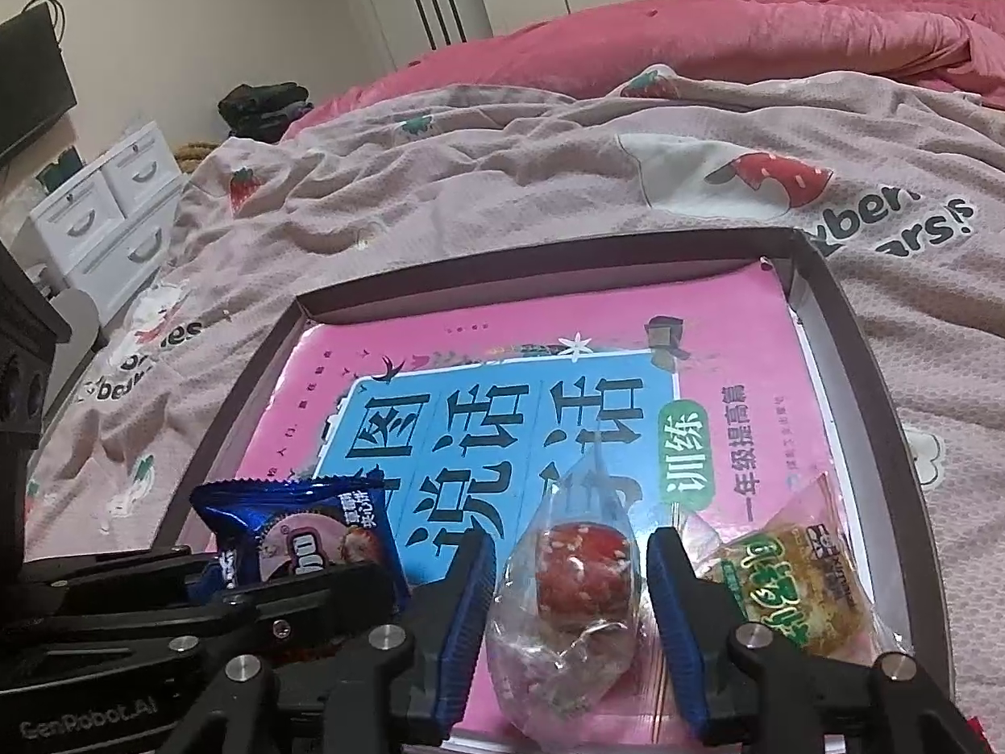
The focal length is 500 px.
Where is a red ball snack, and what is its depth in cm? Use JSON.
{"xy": [582, 561], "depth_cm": 10.7}
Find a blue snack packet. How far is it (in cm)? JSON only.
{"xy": [273, 528], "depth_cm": 12.1}
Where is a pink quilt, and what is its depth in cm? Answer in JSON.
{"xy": [676, 30], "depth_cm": 49.1}
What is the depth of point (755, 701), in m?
0.064
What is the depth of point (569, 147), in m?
0.336
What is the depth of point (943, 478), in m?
0.147
